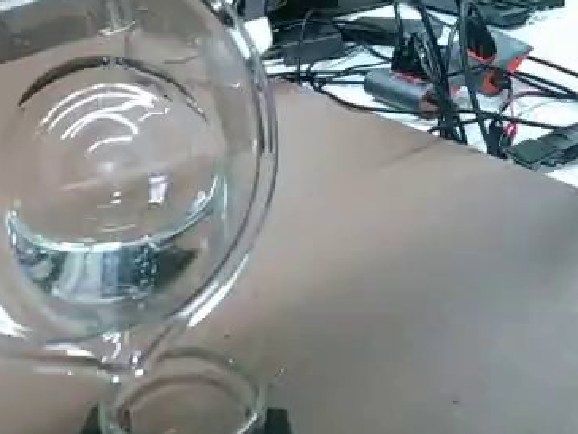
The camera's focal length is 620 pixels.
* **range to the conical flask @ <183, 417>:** 5.8 in
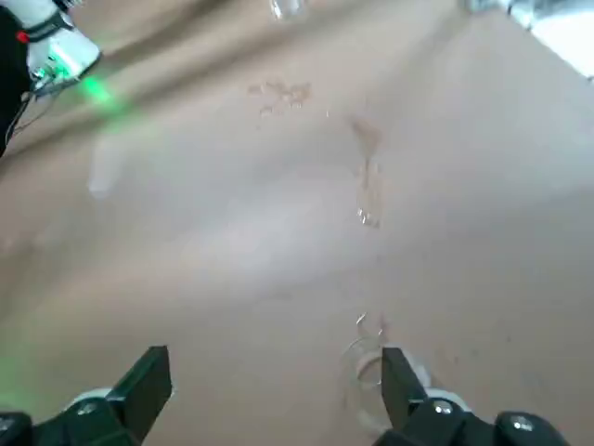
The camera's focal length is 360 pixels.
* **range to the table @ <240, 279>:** 19.7 in
